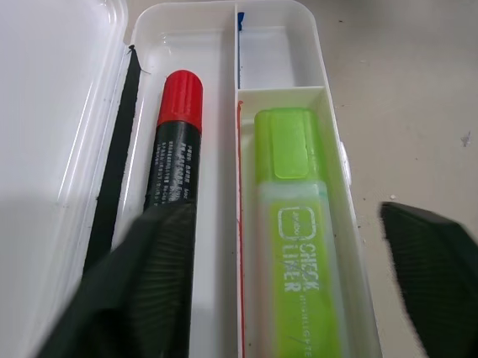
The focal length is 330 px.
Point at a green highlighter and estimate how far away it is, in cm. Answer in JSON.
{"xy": [303, 342], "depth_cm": 9.3}
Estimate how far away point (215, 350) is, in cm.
10.8
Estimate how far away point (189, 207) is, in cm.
10.9
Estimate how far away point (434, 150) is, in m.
0.15
